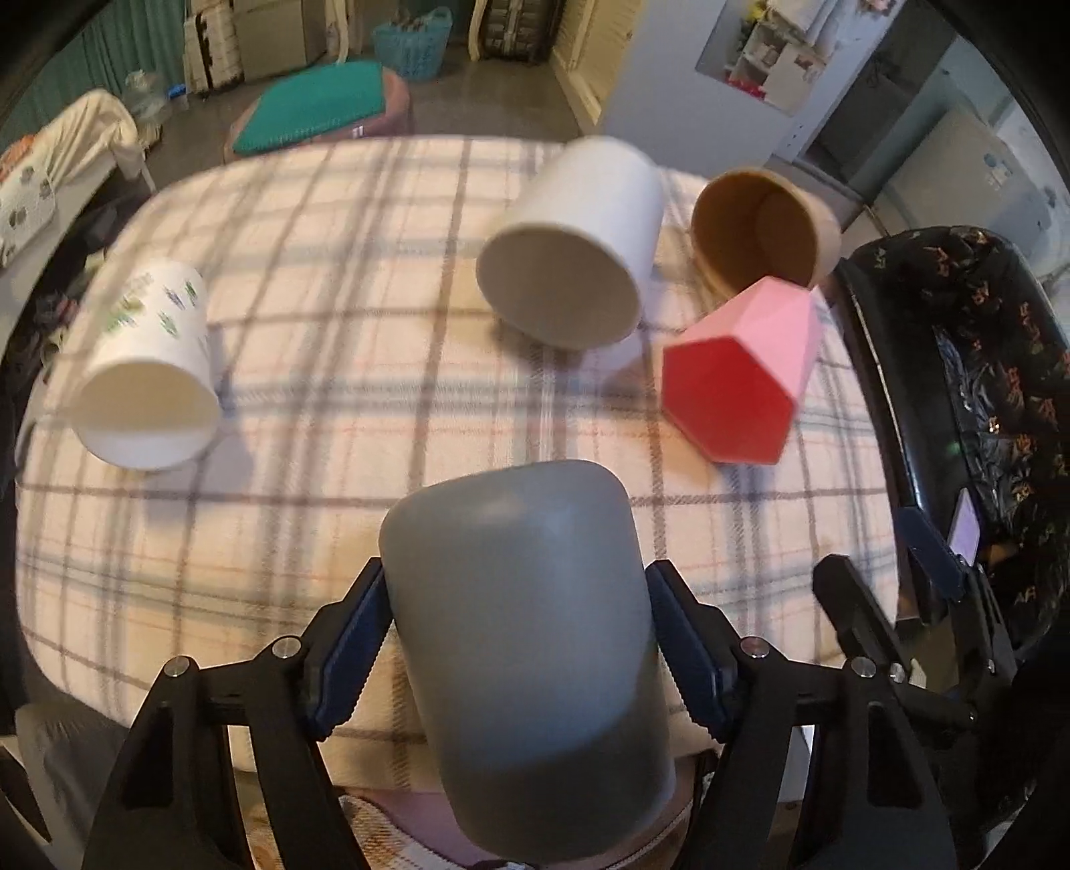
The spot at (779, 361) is 6.1cm above the table.
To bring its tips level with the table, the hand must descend 2.4cm.
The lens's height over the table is 15.8cm.
